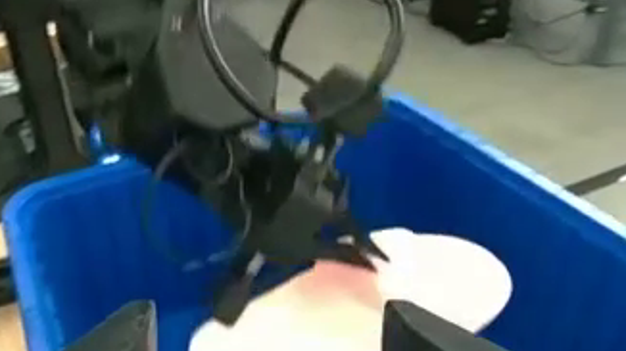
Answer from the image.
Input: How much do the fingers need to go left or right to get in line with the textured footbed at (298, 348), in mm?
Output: right by 41mm
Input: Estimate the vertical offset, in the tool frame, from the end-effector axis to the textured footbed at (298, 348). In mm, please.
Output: down by 184mm
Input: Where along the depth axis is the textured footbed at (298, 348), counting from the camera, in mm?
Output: 440mm
